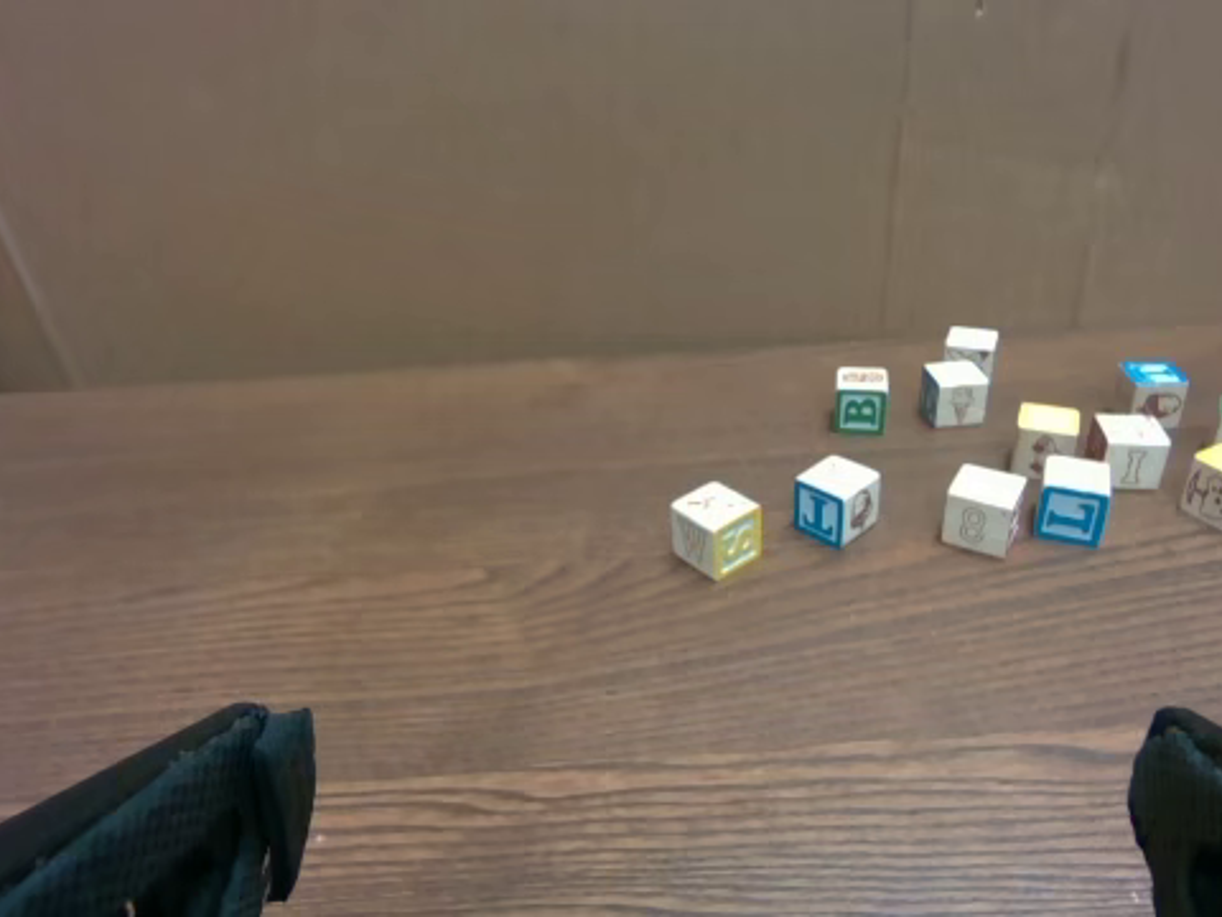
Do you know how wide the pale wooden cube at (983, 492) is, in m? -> 0.031 meters.
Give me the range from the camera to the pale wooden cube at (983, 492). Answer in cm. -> 38.3 centimeters.
